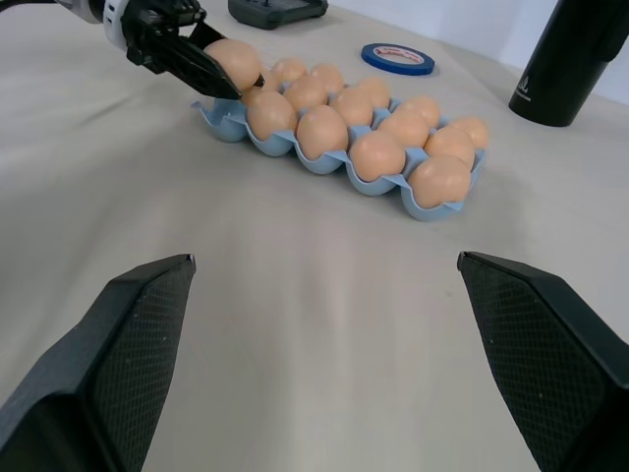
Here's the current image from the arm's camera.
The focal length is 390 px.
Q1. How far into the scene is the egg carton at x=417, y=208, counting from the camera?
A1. 28.7 centimetres, roughly.

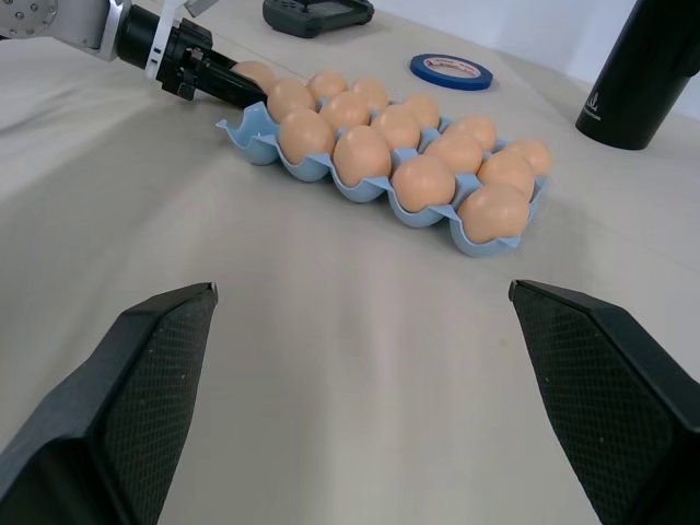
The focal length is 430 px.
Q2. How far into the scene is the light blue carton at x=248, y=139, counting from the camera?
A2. 34.3 centimetres, roughly.

